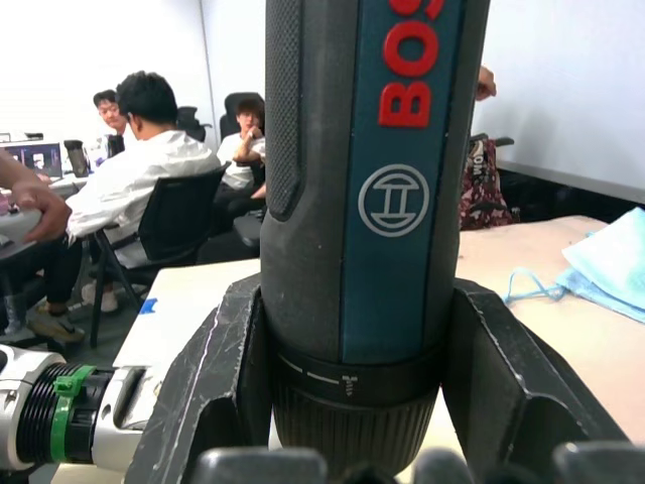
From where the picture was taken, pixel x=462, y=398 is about 7.3 centimetres away.
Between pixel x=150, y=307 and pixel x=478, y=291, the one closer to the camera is pixel x=478, y=291.
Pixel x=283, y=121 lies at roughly 6.2 centimetres from the camera.
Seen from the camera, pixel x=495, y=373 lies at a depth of 6.2 centimetres.
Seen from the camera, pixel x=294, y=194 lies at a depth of 6.3 centimetres.
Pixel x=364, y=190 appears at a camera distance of 6.0 centimetres.
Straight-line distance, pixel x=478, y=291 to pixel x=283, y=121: 4.7 centimetres.
